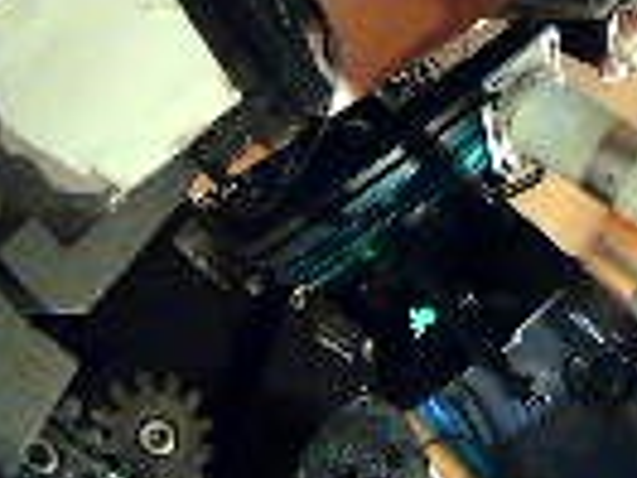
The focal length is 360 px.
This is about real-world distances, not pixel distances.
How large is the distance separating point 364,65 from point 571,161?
262mm

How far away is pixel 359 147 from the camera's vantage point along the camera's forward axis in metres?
0.368

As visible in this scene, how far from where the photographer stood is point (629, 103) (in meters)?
2.304

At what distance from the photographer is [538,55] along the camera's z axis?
1.102 feet

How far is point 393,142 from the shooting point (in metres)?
0.356

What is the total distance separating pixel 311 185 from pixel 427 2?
0.722 ft

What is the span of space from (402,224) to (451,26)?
27.7cm

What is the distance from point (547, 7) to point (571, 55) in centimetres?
24.6

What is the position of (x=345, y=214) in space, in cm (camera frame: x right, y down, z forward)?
(2.7, -2.5, 40.0)

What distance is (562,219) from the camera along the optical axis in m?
3.010

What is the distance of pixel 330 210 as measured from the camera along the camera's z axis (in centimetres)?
38.6

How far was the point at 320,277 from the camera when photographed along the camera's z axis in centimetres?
46.8

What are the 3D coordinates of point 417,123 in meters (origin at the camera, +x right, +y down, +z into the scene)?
(0.099, -0.110, 0.351)

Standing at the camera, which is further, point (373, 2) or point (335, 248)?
point (335, 248)

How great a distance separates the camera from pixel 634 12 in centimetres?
53.6

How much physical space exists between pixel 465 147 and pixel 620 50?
64.4 centimetres

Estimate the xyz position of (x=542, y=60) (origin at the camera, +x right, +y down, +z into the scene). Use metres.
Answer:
(0.264, -0.181, 0.344)

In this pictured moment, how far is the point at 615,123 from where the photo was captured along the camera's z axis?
0.291 metres

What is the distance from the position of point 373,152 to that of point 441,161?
0.308 ft
